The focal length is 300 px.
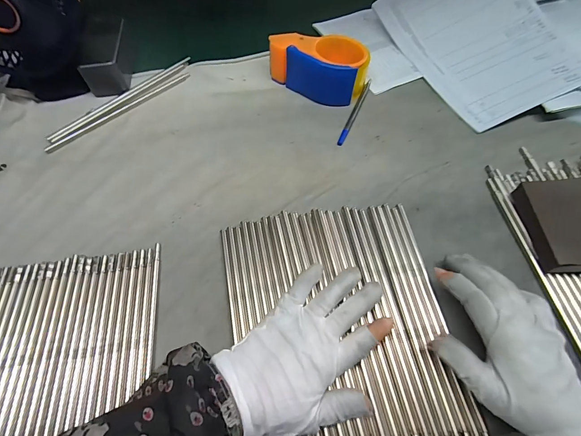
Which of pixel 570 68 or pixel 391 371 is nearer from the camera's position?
pixel 391 371

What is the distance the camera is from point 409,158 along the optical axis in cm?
39.0

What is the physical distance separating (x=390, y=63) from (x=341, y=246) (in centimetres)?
33.8

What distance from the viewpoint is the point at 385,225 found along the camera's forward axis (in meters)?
0.34

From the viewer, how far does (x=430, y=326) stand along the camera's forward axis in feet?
0.93

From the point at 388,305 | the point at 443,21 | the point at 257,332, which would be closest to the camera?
the point at 257,332

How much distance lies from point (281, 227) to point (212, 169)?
12.6 cm

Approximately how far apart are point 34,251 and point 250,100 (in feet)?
1.09

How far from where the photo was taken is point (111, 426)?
19.1 cm

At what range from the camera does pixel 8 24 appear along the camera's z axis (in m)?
0.37

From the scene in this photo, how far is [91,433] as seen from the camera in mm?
187

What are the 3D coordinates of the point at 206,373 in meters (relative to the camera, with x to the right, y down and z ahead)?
(-0.060, 0.111, 0.216)

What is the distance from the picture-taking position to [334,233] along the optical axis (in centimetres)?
33.4

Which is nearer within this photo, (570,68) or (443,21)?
(570,68)

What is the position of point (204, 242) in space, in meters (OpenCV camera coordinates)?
(-0.096, 0.027, 0.338)

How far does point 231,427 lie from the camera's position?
201 millimetres

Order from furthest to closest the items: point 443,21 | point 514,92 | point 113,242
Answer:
point 443,21 > point 514,92 > point 113,242

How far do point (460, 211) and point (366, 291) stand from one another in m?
0.16

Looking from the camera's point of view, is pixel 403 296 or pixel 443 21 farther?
pixel 443 21

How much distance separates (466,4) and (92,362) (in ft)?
2.29

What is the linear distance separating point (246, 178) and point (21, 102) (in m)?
0.37

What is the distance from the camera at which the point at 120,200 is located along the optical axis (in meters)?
0.36

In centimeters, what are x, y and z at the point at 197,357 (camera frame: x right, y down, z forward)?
(-6.8, 10.2, 22.2)
